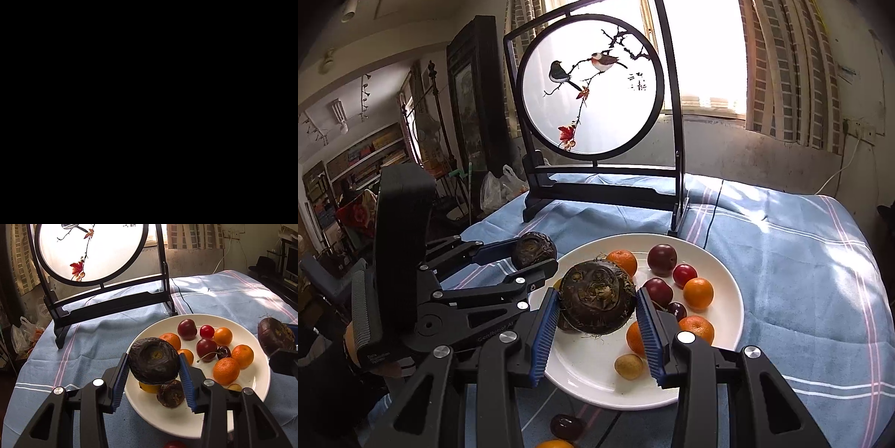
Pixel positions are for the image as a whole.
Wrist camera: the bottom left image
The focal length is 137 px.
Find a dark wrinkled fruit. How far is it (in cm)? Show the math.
Pixel: (154, 360)
Endpoints: (129, 363), (179, 358)
Size in pixels = sqrt((179 - 129)^2 + (363 - 358)^2) = 50 px
Physical size: about 4.1 cm
Depth = focal length * physical size / size in pixels = 137 * 4.1 / 50 = 11.2 cm
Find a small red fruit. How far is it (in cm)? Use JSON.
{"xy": [207, 331], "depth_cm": 26.1}
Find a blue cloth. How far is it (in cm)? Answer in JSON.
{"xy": [84, 346], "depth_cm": 30.1}
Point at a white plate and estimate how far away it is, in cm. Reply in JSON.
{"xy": [261, 373], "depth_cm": 16.2}
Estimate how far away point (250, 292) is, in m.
0.417
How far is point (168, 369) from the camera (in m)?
0.101
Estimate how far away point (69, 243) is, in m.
0.247
